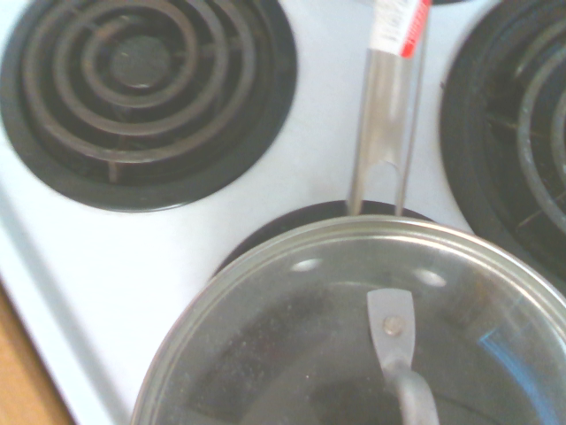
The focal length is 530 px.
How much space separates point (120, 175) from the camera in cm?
31.9

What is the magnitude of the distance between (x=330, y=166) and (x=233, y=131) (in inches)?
2.47

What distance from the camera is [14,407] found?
0.907 feet

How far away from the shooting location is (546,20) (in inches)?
13.44

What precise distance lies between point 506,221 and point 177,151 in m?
0.193

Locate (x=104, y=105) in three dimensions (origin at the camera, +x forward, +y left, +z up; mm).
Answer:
(330, 110, 63)

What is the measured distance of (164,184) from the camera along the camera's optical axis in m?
0.319

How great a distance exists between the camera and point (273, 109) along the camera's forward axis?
0.333 m

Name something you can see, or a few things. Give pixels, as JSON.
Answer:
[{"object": "glass", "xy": [354, 328]}]

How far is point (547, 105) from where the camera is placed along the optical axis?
0.329m

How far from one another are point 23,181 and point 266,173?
145 millimetres

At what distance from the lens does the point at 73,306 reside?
30.3 centimetres

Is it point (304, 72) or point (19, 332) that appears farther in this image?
point (304, 72)

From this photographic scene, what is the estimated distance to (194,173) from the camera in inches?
12.65

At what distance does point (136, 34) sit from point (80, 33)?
0.035 metres

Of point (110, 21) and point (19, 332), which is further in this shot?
point (110, 21)

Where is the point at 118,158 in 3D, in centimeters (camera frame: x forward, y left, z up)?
(31.5, 9.7, 2.9)
